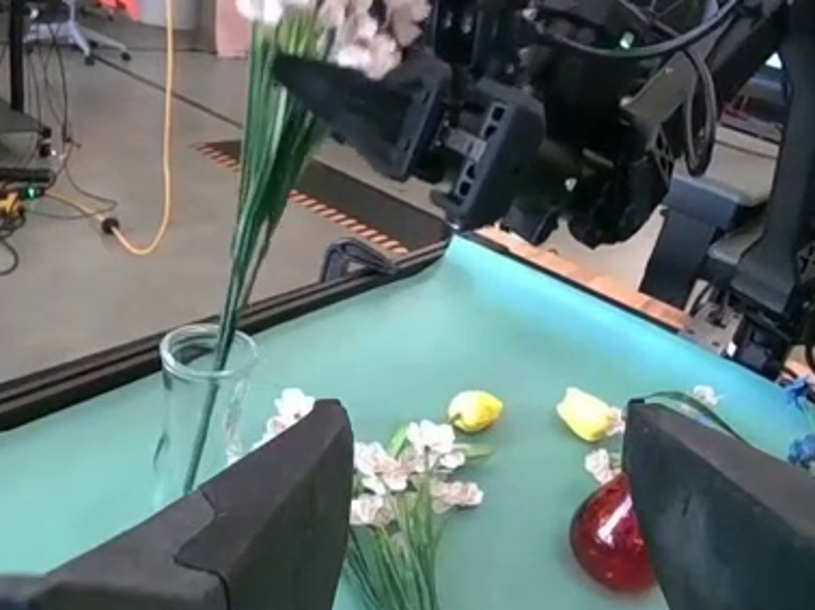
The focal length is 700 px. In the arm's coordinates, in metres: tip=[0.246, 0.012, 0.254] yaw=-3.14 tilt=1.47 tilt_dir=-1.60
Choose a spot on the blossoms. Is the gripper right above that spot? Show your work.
Blossoms: pixel (287, 98)
Going straight down, the gripper lands: below the picture
Gap right in the picture ≈ -0.075 m
Gap up in the picture ≈ 0.228 m
Picture right, in the arm's axes = (cos(yaw), sin(yaw)) = (cos(-3.14), sin(-3.14)) = (-1.000, -0.002)
Picture up, in the arm's axes = (-sin(yaw), cos(yaw)) = (0.002, -1.000)
Move = gap right × picture right + gap up × picture up = -0.075 × (-1.000, -0.002) + 0.228 × (0.002, -1.000) = (0.075, -0.228) m
New position = tip + move = (0.246, 0.012) + (0.075, -0.228) = (0.321, -0.216) m
Length of the move = √(0.075² + (-0.228)²) = 0.240 m
Lined up (within 0.02 m)? 0.240 ≥ 0.02, so no
